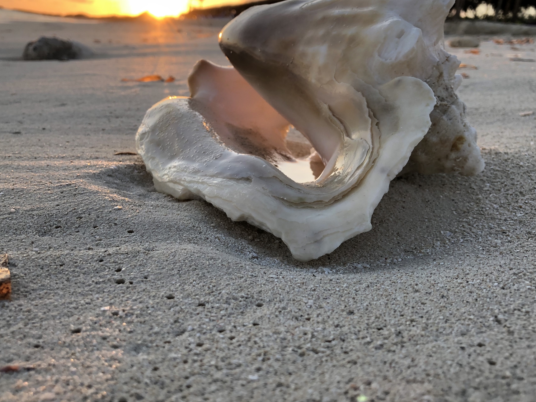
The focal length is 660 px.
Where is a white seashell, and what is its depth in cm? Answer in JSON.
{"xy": [330, 110], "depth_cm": 40.7}
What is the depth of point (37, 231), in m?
0.35
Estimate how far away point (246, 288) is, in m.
0.31
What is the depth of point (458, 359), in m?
0.26
